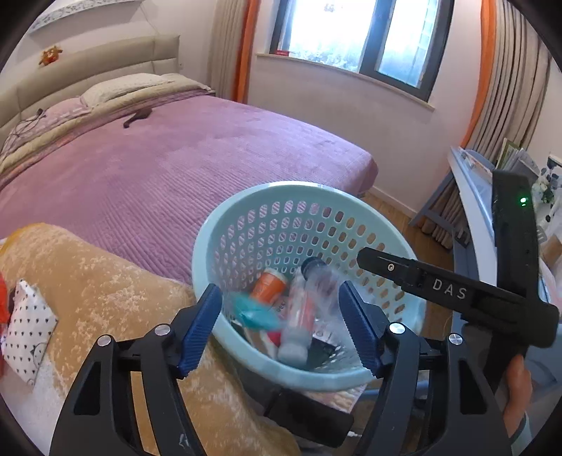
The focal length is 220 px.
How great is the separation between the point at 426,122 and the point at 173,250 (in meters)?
1.636

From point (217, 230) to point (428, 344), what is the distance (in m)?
0.203

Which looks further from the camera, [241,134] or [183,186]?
[241,134]

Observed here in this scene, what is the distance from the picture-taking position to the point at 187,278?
1.140 ft

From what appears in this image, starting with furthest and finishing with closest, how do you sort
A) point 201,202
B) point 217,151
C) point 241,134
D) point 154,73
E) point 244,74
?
point 244,74
point 154,73
point 241,134
point 217,151
point 201,202

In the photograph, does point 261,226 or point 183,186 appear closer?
point 261,226

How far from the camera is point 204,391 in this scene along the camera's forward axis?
0.324ft

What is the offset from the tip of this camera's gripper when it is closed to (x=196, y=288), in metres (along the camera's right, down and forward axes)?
(-0.069, 0.012, 0.031)

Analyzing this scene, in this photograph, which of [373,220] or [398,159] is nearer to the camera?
[373,220]

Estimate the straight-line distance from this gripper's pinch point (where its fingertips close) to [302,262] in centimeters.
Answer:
26.3

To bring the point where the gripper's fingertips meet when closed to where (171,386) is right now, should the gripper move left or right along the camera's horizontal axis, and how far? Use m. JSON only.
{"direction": "left", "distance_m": 0.033}

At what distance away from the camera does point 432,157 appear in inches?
47.82

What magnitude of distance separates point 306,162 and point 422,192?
1.203m

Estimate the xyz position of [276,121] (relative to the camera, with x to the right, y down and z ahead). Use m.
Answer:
(-0.028, -0.587, 1.038)

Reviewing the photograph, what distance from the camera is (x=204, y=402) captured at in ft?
0.304

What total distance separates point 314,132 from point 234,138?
0.438 metres

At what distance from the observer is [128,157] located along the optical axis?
592 mm

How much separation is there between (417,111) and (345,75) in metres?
0.601

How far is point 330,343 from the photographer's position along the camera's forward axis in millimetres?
279

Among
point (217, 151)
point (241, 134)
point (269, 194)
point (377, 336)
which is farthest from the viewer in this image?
point (241, 134)

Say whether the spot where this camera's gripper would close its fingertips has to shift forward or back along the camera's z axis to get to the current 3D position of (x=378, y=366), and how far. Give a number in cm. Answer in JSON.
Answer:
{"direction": "back", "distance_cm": 6.9}

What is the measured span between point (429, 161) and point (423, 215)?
41.7 centimetres

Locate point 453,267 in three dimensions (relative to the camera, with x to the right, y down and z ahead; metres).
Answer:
(1.336, 0.277, 1.274)

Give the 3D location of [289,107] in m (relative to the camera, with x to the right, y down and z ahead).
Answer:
(0.069, -1.100, 1.687)

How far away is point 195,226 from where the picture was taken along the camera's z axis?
17.05 inches

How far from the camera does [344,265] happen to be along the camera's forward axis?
1.158 feet

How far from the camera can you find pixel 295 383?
0.407ft
